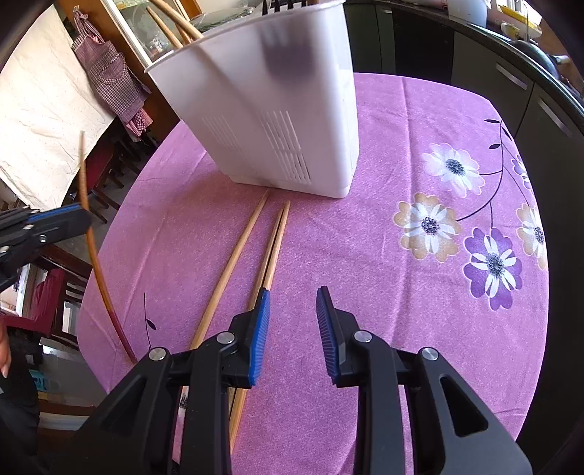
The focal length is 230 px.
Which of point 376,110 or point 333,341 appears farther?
point 376,110

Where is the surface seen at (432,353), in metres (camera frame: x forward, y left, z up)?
(0.062, -0.052, -0.041)

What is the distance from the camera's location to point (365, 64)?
1.214 metres

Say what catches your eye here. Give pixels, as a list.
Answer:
- checked apron (109,69)

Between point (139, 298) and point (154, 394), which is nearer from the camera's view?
point (154, 394)

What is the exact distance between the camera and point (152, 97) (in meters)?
0.888

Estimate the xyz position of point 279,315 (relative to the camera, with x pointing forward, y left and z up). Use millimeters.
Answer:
(166, 8, -57)

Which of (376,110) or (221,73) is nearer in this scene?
(221,73)

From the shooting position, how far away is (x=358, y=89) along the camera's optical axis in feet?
0.890

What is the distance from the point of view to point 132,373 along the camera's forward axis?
2.08 inches

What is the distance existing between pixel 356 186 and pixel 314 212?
0.047 m

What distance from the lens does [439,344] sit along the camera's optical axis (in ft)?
0.405

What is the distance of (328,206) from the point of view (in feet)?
0.645

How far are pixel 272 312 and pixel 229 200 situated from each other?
5.05 inches

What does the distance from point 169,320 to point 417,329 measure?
0.713ft

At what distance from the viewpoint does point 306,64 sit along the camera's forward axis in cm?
8.5

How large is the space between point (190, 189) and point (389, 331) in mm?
265

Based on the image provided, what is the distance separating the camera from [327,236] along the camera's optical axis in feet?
0.603
